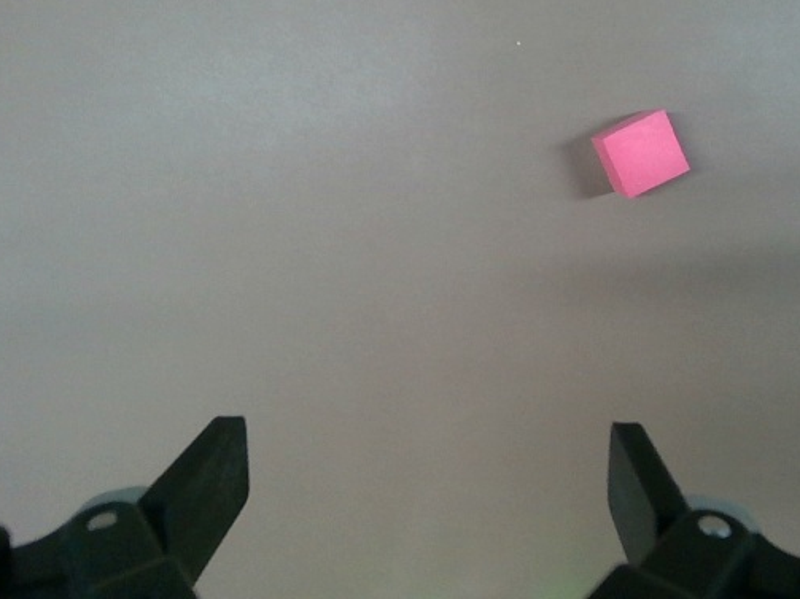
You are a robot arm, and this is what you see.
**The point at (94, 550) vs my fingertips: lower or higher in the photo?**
lower

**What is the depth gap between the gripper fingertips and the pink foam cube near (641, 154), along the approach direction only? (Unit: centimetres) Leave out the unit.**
38.7

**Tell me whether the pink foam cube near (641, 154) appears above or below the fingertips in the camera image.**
above

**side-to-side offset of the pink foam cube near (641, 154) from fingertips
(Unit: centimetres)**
16.3 right

